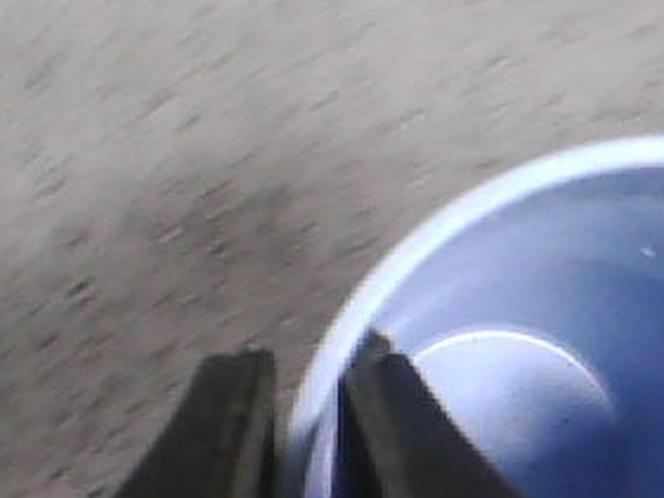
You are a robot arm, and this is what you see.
What distance is the spot at pixel (86, 489) from the camera at in inches? Return JSON.

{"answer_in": 9.7}

Camera distance of the spot at pixel (525, 50) in inches? Return JSON.

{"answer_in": 11.9}

How far away does the spot at pixel (265, 60) sit from the point where this was shot in inches? Return JSON.

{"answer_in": 11.0}

From where this photo was taken, how far away is the spot at pixel (69, 489) in inches? Return JSON.

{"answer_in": 9.6}

From the camera's point of view, is the spot at pixel (409, 29) or the spot at pixel (131, 348) farther away? Return JSON.

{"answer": "spot at pixel (409, 29)"}

Camera distance of the spot at pixel (55, 385) in inches? Return JSON.

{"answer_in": 9.8}

